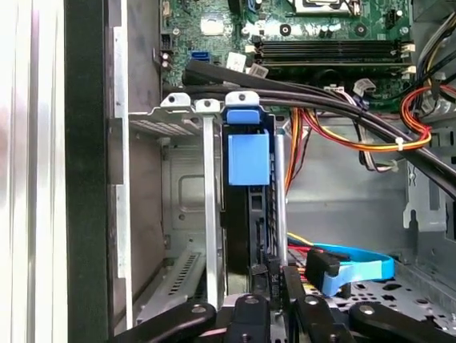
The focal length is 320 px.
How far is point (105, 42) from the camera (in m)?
0.147
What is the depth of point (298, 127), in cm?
24.8
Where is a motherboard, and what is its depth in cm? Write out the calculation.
Pixel: (321, 22)
Edges: (161, 28), (409, 28)
Span in pixels = 409 - 161 = 248 px
Actual span ≈ 24.3 cm
Depth = focal length · actual span / span in pixels = 320 · 24.3 / 248 = 31.4 cm
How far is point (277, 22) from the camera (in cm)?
30.8
